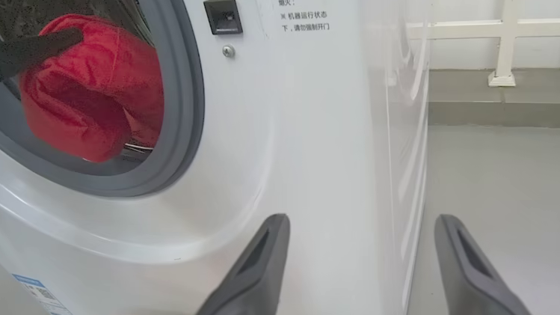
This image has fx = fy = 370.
Q: Please tell me the depth of the surface at <120, 175> as seen from the camera. (in mm) Don't use digits.
A: four hundred four millimetres
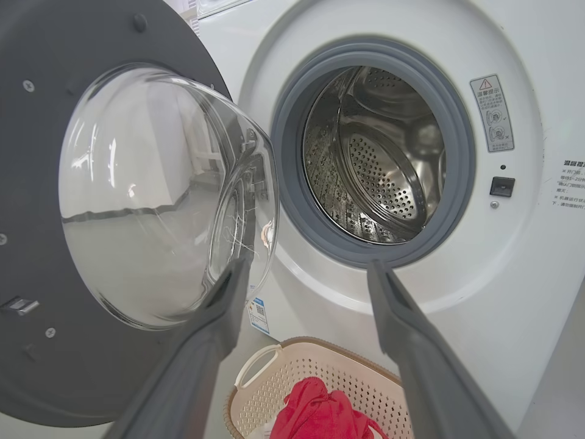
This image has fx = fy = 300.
Q: Please tell me the depth of the surface at <524, 70> as seen from the camera. (in mm) Don't use digits.
A: two hundred eighty-five millimetres
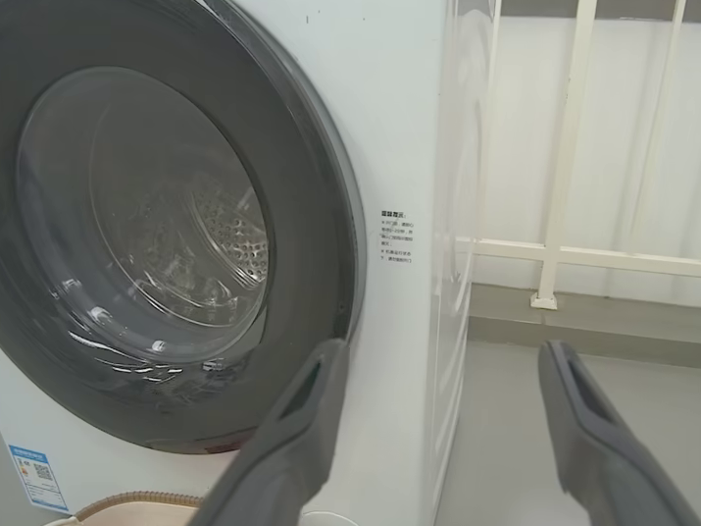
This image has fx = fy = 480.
Q: Please tell me the depth of the surface at <410, 470> as seen from the camera. (in mm) Don't use digits.
A: five hundred seven millimetres
